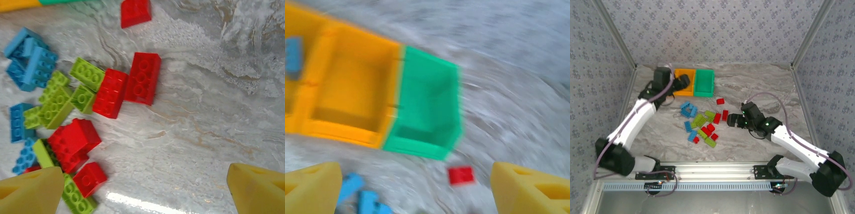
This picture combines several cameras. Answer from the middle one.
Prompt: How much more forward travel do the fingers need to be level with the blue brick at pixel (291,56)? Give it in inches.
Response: 9.2in

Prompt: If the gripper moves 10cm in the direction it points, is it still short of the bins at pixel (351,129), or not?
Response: Yes

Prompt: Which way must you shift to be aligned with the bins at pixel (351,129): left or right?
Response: Left

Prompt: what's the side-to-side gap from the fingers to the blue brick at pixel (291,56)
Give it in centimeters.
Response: Left 19.5cm

